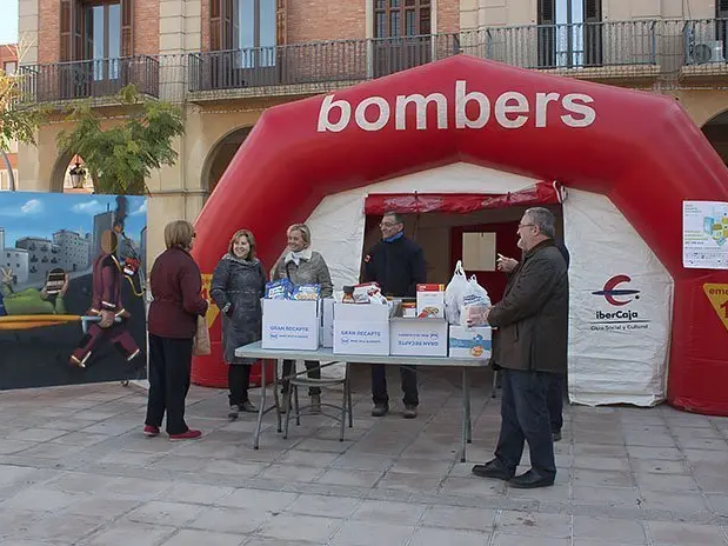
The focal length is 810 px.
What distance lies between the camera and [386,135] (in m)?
7.37

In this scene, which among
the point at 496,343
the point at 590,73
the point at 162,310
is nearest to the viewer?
the point at 496,343

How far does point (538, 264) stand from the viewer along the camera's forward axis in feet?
15.3

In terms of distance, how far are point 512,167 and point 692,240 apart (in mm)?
1703

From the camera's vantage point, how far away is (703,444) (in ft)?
19.6

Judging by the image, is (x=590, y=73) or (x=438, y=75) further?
(x=590, y=73)

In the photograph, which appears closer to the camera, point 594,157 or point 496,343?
point 496,343

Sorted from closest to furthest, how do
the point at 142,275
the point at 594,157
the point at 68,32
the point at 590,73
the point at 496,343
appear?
1. the point at 496,343
2. the point at 594,157
3. the point at 142,275
4. the point at 590,73
5. the point at 68,32

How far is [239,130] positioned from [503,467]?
15.3 m

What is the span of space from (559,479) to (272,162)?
4039 mm

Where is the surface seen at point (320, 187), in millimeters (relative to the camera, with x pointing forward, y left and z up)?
(7816, 421, 826)

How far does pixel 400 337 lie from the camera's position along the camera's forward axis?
551 cm

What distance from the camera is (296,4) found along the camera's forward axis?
19.0 m

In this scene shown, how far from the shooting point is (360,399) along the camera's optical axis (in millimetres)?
7797

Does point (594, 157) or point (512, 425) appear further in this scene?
point (594, 157)

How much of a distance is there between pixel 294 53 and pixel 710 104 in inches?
355

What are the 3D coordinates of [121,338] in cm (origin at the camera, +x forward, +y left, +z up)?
(803, 240, -65)

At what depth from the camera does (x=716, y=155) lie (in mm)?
7067

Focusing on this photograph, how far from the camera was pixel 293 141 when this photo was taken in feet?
24.8

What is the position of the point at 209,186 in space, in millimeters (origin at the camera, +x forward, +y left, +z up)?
(21005, 4003, 2246)

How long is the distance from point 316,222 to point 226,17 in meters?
13.0

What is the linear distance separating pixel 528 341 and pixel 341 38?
15.1m

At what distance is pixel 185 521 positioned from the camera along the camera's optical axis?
169 inches
